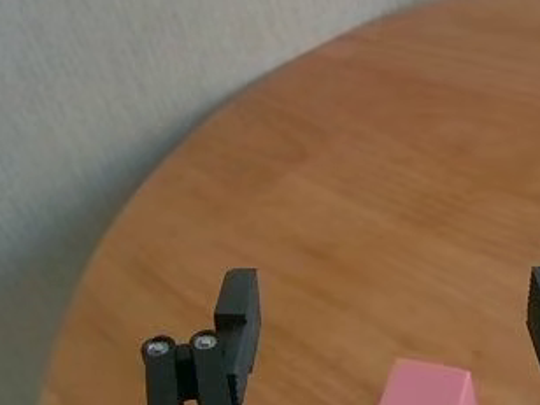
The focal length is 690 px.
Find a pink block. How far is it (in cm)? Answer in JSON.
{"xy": [419, 388], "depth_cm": 25.7}
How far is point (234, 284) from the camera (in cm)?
16.3
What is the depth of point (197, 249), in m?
0.400
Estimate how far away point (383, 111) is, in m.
0.479
